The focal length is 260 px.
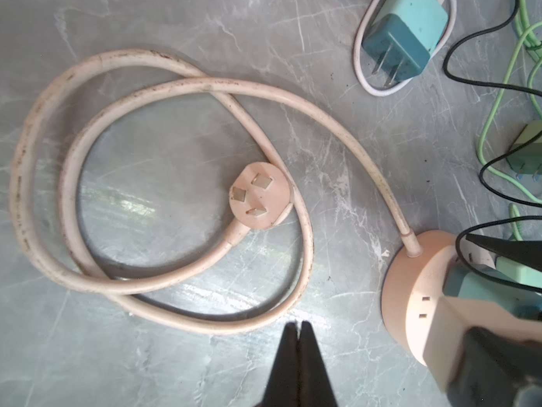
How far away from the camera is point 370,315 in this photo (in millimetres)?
213

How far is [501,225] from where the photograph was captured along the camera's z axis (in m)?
0.238

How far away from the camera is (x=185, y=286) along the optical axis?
0.562 feet

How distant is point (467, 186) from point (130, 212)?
0.871 ft

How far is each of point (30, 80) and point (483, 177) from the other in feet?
1.076

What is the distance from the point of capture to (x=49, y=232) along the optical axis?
0.150 metres

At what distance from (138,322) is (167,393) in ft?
0.163

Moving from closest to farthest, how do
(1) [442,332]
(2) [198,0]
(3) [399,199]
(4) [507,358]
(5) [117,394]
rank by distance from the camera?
(4) [507,358], (1) [442,332], (2) [198,0], (5) [117,394], (3) [399,199]

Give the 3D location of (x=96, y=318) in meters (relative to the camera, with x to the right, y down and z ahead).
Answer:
(-0.095, 0.060, 0.162)

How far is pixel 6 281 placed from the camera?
149mm

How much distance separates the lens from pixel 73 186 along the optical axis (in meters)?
0.145

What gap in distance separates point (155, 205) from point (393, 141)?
17.0 cm

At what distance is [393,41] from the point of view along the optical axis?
5.94 inches

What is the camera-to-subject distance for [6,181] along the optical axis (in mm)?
142

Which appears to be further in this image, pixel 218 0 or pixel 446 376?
pixel 218 0

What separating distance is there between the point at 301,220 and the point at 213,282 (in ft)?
0.218

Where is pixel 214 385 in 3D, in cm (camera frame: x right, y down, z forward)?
(-3.6, 11.4, 18.8)

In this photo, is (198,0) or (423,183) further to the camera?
(423,183)

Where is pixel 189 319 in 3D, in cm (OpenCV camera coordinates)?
(-4.8, 6.6, 17.1)

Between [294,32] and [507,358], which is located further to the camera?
[294,32]

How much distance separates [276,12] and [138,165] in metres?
0.118

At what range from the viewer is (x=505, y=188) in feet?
0.766

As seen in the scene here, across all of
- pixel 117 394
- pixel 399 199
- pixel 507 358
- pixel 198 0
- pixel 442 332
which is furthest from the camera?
pixel 399 199
